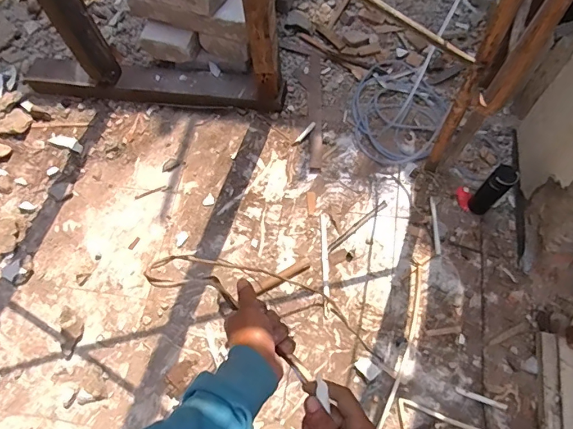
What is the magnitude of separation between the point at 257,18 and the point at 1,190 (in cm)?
112.0

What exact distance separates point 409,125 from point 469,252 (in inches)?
19.79

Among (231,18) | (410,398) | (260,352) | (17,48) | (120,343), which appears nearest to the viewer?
(260,352)

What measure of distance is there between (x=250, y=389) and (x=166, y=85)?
149.5 cm

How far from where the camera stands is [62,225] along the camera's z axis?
1549mm

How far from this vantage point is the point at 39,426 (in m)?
1.306

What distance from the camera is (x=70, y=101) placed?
1.733m

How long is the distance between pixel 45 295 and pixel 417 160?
133.2 centimetres

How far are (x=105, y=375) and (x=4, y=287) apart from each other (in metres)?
0.480

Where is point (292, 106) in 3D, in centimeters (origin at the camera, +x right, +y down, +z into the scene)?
(2.4, -41.3, 168.6)

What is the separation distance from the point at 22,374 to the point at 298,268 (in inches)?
36.14

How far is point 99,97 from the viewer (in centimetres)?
171.6

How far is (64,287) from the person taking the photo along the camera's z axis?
145.7 cm

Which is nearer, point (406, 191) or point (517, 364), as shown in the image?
point (517, 364)

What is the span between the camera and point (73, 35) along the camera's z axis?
4.913ft

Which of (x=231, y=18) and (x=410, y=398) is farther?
(x=231, y=18)

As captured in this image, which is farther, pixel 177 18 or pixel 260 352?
pixel 177 18

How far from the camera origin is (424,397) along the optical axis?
4.109 ft

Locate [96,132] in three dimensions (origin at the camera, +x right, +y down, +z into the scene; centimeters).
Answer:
(-72.7, -31.4, 168.8)

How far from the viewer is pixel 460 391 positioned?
4.145 ft

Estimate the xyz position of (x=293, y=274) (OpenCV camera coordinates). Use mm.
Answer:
(24, 194, 1427)

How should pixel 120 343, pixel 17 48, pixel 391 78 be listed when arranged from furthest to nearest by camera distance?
1. pixel 17 48
2. pixel 391 78
3. pixel 120 343

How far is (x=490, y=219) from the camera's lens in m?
1.433
